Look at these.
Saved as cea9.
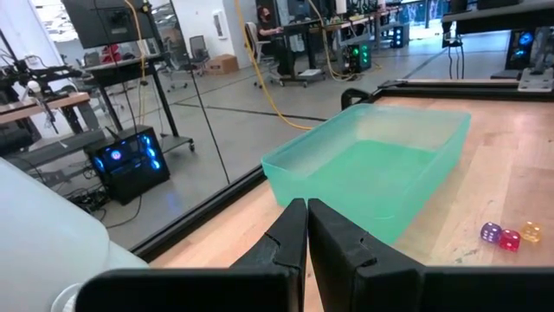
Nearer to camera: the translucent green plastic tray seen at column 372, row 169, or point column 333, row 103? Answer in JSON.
{"answer": "translucent green plastic tray seen at column 372, row 169"}
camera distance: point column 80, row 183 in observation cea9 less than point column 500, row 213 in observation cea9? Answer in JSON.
{"answer": false}
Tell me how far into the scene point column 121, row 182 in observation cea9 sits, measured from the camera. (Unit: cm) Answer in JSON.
{"answer_cm": 208}
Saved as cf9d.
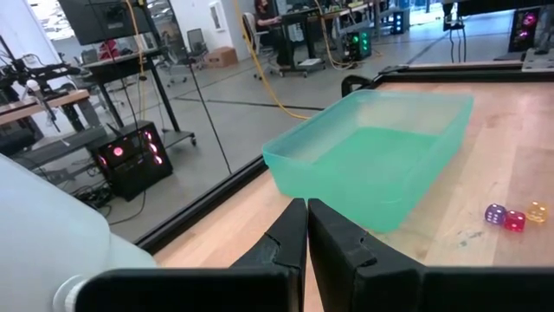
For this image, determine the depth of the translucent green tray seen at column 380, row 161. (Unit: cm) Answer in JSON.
{"answer_cm": 40}
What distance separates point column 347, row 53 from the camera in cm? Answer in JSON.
{"answer_cm": 461}
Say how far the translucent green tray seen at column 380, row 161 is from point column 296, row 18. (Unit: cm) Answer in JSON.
{"answer_cm": 433}
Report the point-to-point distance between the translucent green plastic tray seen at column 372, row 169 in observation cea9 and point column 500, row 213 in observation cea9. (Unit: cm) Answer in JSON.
{"answer_cm": 16}
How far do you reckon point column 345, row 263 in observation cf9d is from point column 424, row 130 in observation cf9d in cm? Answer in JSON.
{"answer_cm": 44}
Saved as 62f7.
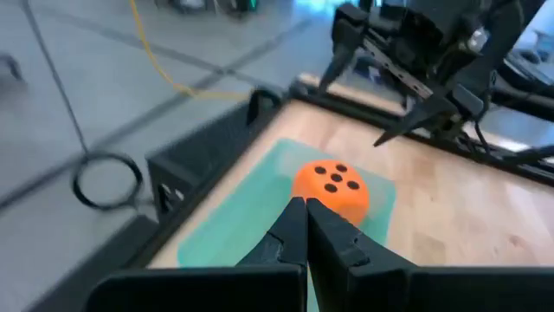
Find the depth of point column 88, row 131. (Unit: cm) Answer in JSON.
{"answer_cm": 169}
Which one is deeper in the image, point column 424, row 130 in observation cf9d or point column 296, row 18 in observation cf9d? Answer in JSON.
{"answer": "point column 296, row 18 in observation cf9d"}
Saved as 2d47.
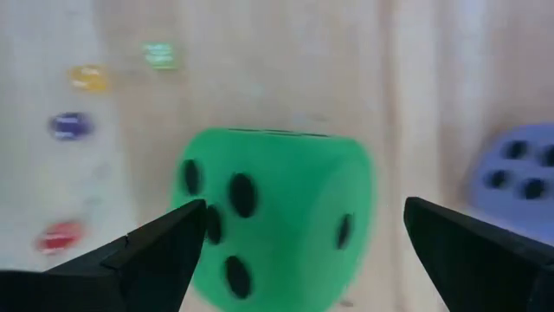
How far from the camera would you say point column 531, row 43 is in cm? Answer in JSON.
{"answer_cm": 22}
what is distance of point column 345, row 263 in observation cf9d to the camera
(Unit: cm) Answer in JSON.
{"answer_cm": 6}
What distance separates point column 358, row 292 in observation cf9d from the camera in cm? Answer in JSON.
{"answer_cm": 6}
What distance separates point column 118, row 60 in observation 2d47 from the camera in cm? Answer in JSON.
{"answer_cm": 16}
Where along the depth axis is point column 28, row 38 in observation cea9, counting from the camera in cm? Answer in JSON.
{"answer_cm": 351}
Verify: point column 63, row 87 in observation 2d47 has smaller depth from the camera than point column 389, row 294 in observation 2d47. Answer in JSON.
{"answer": true}
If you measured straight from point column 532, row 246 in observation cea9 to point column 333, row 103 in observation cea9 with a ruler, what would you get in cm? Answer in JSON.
{"answer_cm": 330}
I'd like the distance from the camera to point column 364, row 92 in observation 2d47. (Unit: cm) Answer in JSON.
{"answer_cm": 20}
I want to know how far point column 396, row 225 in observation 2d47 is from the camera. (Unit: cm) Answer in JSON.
{"answer_cm": 22}
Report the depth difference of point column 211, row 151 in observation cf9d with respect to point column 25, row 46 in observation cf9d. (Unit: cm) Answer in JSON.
{"answer_cm": -91}
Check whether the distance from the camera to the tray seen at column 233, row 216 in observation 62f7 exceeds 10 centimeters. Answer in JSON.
{"answer": true}
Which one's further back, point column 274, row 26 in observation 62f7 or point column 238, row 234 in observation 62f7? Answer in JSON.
{"answer": "point column 274, row 26 in observation 62f7"}
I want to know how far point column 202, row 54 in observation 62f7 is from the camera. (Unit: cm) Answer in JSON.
{"answer_cm": 293}
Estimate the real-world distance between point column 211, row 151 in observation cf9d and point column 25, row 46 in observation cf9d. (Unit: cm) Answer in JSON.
{"answer_cm": 303}
